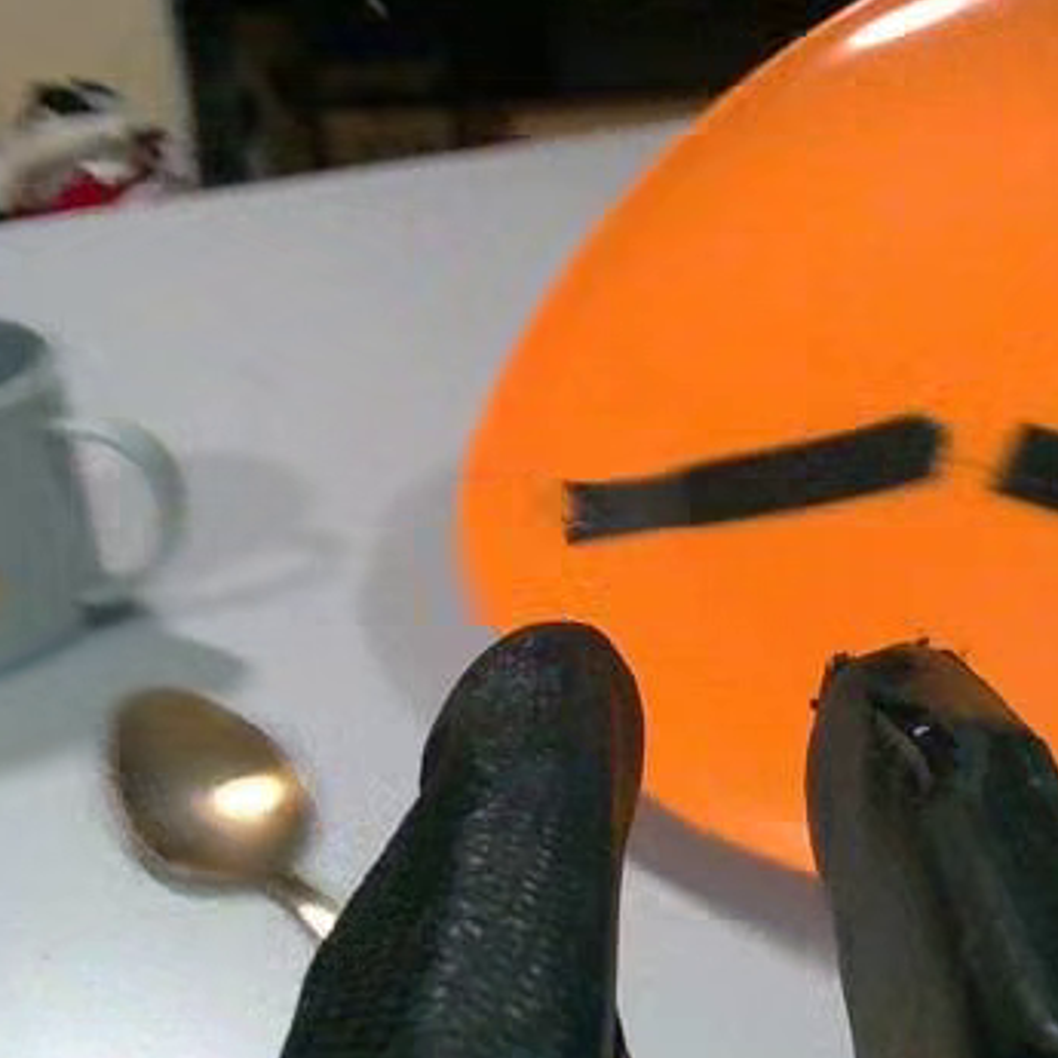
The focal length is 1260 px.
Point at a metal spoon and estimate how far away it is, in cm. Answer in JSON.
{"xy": [213, 792], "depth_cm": 28.7}
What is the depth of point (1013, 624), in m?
0.254
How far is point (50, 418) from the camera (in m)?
0.320
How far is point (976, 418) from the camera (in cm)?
27.7
